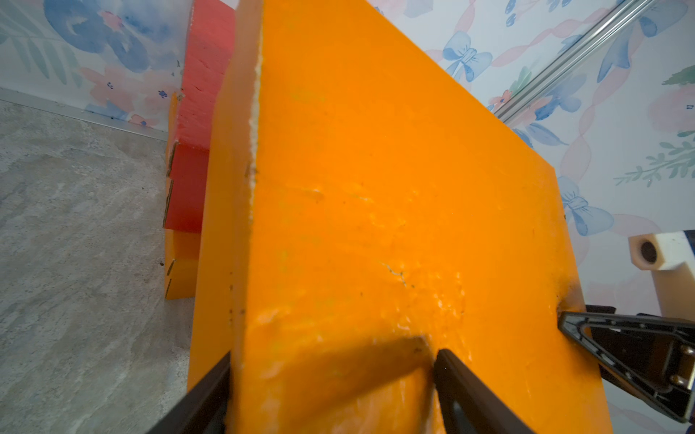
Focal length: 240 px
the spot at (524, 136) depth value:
65.9 cm
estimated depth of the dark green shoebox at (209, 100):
dark green shoebox not visible
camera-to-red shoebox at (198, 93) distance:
20.6 cm
